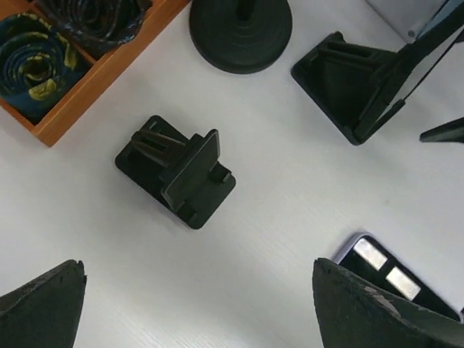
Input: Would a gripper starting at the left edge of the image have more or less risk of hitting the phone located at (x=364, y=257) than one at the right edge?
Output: less
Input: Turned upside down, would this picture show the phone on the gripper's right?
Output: no
